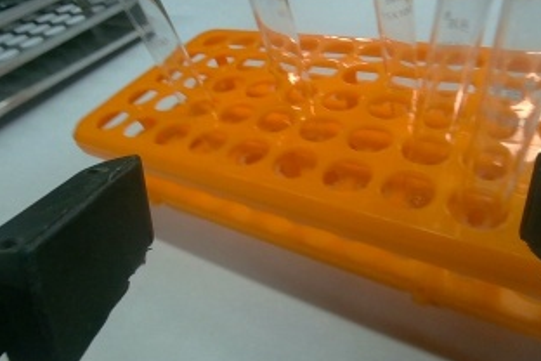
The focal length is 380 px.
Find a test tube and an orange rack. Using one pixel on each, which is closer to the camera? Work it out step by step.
Test tube: pixel (292, 52), depth ≈ 16.4 cm
Orange rack: pixel (304, 174), depth ≈ 14.3 cm
Compare the depths: 14.3 < 16.4
Closer: orange rack
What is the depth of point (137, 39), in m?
0.406
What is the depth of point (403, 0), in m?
0.142
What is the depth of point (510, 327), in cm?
12.3
